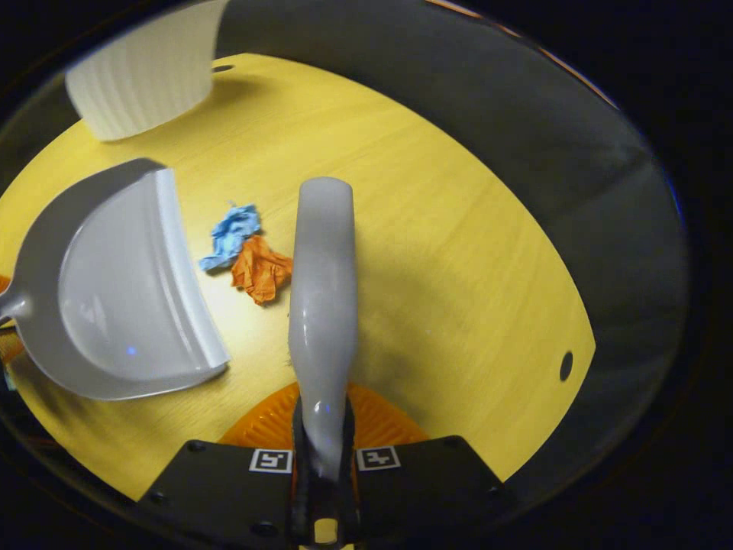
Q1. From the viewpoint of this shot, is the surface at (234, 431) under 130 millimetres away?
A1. Yes

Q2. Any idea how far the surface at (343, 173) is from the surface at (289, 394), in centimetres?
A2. 20.2

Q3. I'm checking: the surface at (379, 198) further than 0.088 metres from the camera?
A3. Yes

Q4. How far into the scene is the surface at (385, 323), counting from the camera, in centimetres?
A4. 18.2

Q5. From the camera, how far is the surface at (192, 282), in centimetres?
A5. 14.9

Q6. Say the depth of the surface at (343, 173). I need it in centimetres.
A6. 21.2

